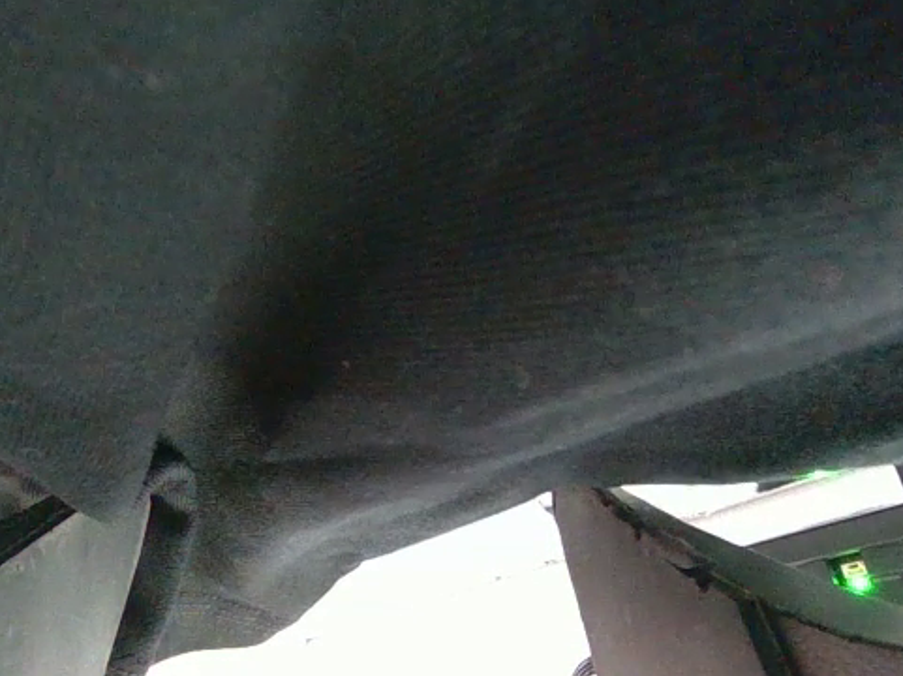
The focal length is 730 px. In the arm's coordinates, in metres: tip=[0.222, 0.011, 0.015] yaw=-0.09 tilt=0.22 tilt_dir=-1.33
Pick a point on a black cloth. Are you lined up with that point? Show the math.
Black cloth: at (421, 226)
Where the gripper would land: (346, 477)
Offset right in the picture ≈ 0.011 m
Offset up in the picture ≈ 0.063 m
Picture right, in the arm's axes = (cos(yaw), sin(yaw)) = (cos(-0.09), sin(-0.09)) = (0.996, -0.090)
Picture up, in the arm's axes = (-sin(yaw), cos(yaw)) = (0.090, 0.996)
Move = offset right × picture right + offset up × picture up = 0.011 × (0.996, -0.090) + 0.063 × (0.090, 0.996) = (0.017, 0.062) m
New position = tip + move = (0.222, 0.011) + (0.017, 0.062) = (0.239, 0.073) m
Distance to move = √(0.017² + 0.062²) = 0.064 m
Lined up (within 0.02 m)? 0.064 ≥ 0.02, so no
